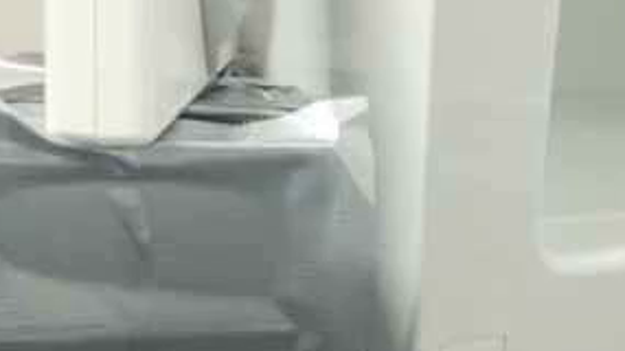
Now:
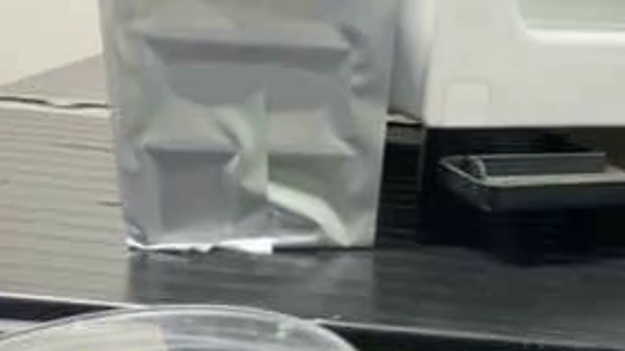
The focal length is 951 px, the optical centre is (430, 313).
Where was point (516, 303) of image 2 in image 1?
out of view
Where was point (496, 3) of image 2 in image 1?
[509, 230]
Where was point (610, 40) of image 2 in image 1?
out of view
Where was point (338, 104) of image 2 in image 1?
out of view
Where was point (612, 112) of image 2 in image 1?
out of view
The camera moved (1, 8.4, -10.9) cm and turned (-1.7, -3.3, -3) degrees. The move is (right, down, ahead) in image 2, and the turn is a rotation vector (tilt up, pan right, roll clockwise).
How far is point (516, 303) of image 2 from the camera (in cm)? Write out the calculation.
Match in image 1: out of view, so can't triangulate
Depth ≈ 29.7 cm
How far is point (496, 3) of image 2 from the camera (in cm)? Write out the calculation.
Match in image 1: (509, 230)
Lens distortion: small
Without the rotation = (509, 230) rotated by (1.7, 3.3, 3) degrees = (570, 207)
Shift in y = 207 − 3 = 204 px
Pixels from centre = 207 − 313 = -106 px
Depth = (focal length × move down − pixels from centre × move ahead) / shift = (951 × 8.4 − (-106) × (-10.9)) / 204 = (7988.4 − 1155.4) / 204 = 6833 / 204 = 33.5 cm
